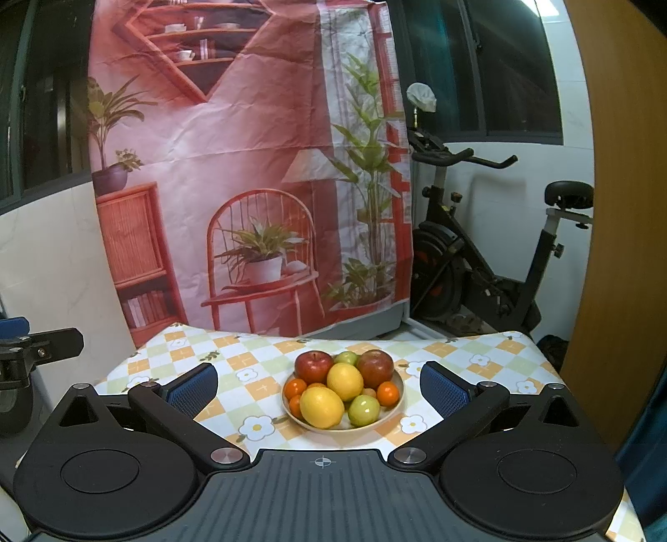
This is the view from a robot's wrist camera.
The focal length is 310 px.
Prompt: Next, the distance between the exercise bike at (x=452, y=275) and the round yellow citrus fruit at (x=323, y=409).
1: 647mm
2: 1144mm
3: 2024mm
Response: 2: 1144mm

Prompt: Quick check: width of the round yellow citrus fruit at (x=323, y=409)?
1: 29mm
2: 59mm
Response: 2: 59mm

Prompt: How far does the green fruit at (x=364, y=409) sit from the bowl at (x=344, y=427)?
1: 78mm
2: 47mm
Response: 2: 47mm

Prompt: I want to know how far the bowl at (x=344, y=427) is from the camera.
1: 258mm
2: 420mm
Response: 2: 420mm

